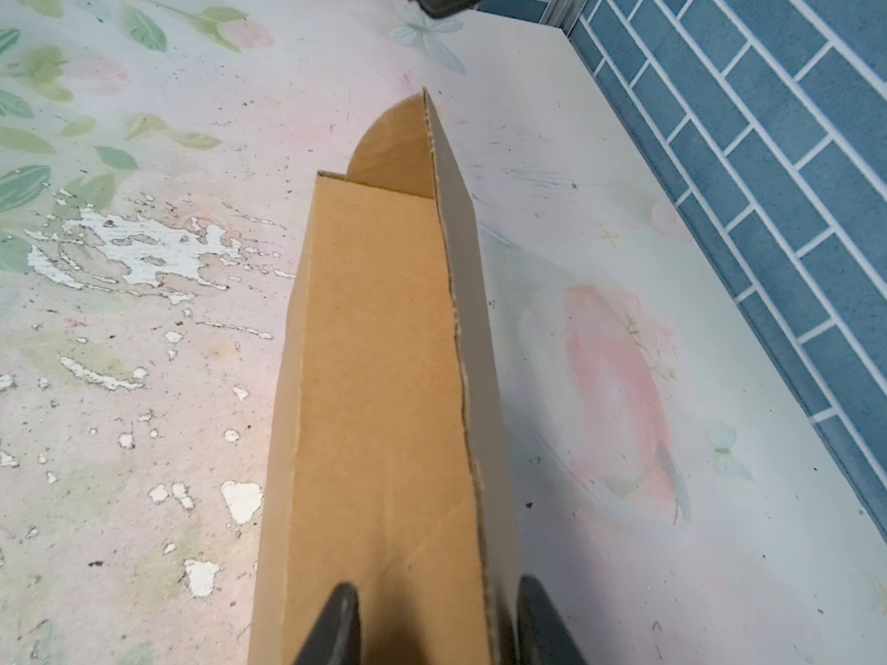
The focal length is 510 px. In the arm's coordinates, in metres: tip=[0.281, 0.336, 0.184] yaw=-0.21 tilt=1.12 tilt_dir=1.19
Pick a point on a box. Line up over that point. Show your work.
Box: pixel (389, 511)
Spot straight below the gripper: (414, 612)
Offset right in the image ≈ -0.005 m
Offset up in the image ≈ 0.018 m
Image right, in the arm's axes = (cos(yaw), sin(yaw)) = (cos(-0.21), sin(-0.21)) = (0.978, -0.208)
Image up, in the arm's axes = (-sin(yaw), cos(yaw)) = (0.208, 0.978)
Move = offset right * image right + offset up * image up = -0.005 * (0.978, -0.208) + 0.018 * (0.208, 0.978) = (-0.001, 0.019) m
Target = tip + move = (0.281, 0.336) + (-0.001, 0.019) = (0.280, 0.355) m
Distance to move = sqrt((-0.001)^2 + 0.019^2) = 0.019 m
Lined up before moving (within 0.02 m)? 0.019 < 0.02, so yes
